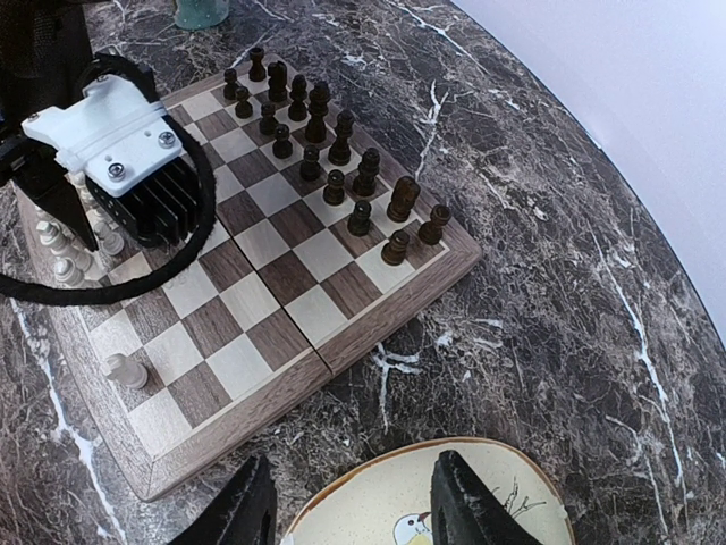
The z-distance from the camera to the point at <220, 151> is 28.6 centimeters.
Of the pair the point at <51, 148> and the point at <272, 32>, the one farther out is the point at <272, 32>.
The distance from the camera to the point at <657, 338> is 29.7 centimeters.
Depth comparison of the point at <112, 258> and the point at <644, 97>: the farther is the point at <644, 97>.
